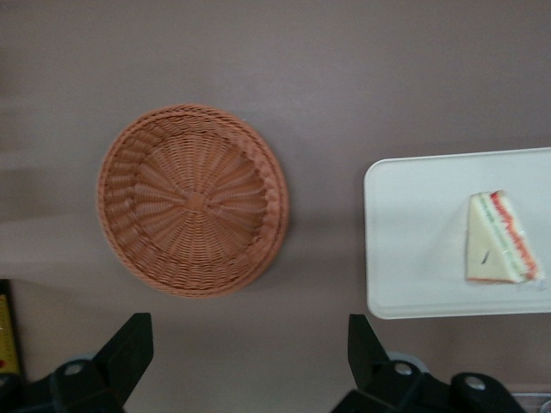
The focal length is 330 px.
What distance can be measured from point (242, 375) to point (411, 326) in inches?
12.25

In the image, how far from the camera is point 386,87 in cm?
50.2

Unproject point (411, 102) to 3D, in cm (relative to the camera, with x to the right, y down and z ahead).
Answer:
(20.3, -16.4, 50.3)

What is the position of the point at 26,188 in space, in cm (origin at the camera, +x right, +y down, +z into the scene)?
(-43.1, -3.8, 56.8)

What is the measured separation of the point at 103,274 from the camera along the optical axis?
1.925ft

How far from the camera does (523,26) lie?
476mm

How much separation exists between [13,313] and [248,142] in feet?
1.79

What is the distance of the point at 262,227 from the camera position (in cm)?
52.9

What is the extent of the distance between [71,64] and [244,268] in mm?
424

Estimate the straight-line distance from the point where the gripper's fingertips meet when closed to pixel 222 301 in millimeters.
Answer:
438

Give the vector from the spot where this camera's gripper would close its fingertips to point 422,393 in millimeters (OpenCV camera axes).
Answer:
(54, 1, -66)

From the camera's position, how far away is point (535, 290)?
0.54 meters

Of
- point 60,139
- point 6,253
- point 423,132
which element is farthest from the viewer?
point 6,253

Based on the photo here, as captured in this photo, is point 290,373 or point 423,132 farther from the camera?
point 290,373

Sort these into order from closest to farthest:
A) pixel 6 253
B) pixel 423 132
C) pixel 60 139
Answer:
pixel 423 132 → pixel 60 139 → pixel 6 253

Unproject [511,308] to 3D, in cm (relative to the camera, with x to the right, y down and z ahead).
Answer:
(38.7, 16.1, 54.8)

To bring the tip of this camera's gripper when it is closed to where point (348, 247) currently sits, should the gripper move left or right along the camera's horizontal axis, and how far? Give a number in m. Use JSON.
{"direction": "right", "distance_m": 0.128}

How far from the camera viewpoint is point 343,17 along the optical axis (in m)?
0.49

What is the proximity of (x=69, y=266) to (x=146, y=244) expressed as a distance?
161 mm

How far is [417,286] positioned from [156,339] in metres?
0.47

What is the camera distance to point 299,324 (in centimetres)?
57.9

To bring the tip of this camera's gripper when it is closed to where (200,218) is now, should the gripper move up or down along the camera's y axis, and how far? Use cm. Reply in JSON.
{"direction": "up", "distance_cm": 4.0}

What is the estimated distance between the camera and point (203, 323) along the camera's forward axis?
0.59m

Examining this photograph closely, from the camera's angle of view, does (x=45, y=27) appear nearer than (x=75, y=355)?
Yes

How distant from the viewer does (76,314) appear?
0.60 meters

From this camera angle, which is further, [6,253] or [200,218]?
[6,253]

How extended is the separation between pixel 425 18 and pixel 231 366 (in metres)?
0.65
